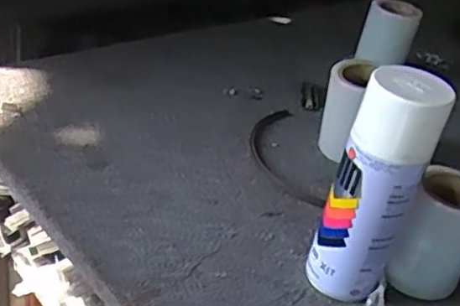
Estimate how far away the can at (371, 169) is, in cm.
53.8
